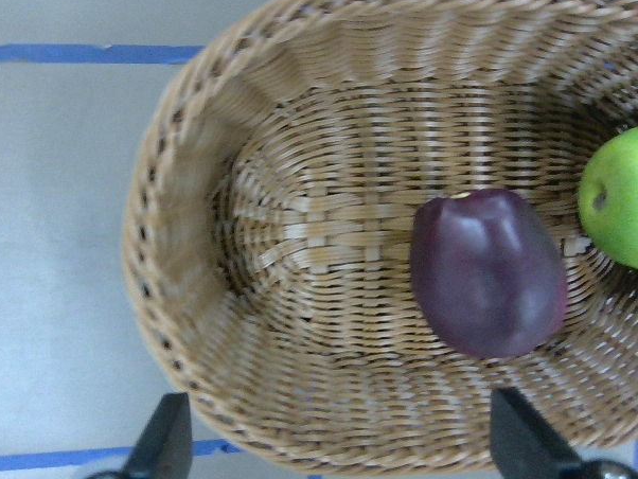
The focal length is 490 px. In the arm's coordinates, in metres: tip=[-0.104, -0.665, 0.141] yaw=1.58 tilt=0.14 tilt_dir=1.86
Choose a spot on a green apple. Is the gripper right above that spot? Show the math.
Green apple: at (608, 187)
Spot straight below the gripper: (291, 305)
Gap right in the picture ≈ 0.168 m
Gap up in the picture ≈ 0.065 m
Picture right, in the arm's axes = (cos(yaw), sin(yaw)) = (cos(1.58), sin(1.58)) = (-0.009, 1.000)
Picture up, in the arm's axes = (-sin(yaw), cos(yaw)) = (-1.000, -0.009)
Move = gap right * picture right + gap up * picture up = 0.168 * (-0.009, 1.000) + 0.065 * (-1.000, -0.009) = (-0.067, 0.167) m
Goal = tip + move = (-0.104, -0.665) + (-0.067, 0.167) = (-0.171, -0.498) m
Length of the move = sqrt((-0.067)^2 + 0.167^2) = 0.180 m
Lined up (within 0.02 m)? 0.180 >= 0.02, so no
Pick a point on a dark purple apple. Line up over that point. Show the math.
Dark purple apple: at (485, 262)
Spot straight below the gripper: (291, 305)
Gap right in the picture ≈ 0.088 m
Gap up in the picture ≈ 0.031 m
Picture right, in the arm's axes = (cos(yaw), sin(yaw)) = (cos(1.58), sin(1.58)) = (-0.009, 1.000)
Picture up, in the arm's axes = (-sin(yaw), cos(yaw)) = (-1.000, -0.009)
Move = gap right * picture right + gap up * picture up = 0.088 * (-0.009, 1.000) + 0.031 * (-1.000, -0.009) = (-0.032, 0.088) m
Goal = tip + move = (-0.104, -0.665) + (-0.032, 0.088) = (-0.136, -0.577) m
Length of the move = sqrt((-0.032)^2 + 0.088^2) = 0.094 m
Lined up before moving (within 0.02 m)? 0.094 >= 0.02, so no
